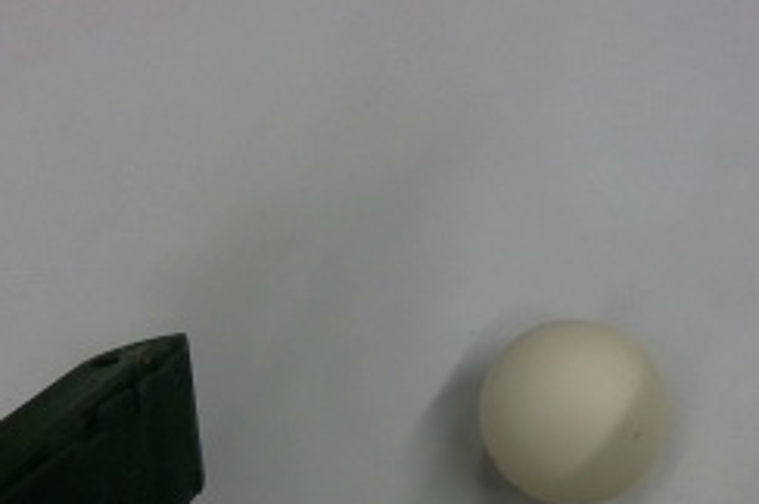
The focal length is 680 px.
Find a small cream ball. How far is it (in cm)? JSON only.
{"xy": [570, 412], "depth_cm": 12.9}
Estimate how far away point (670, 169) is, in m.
0.195
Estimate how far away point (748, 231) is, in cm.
18.9
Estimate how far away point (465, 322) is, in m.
0.173
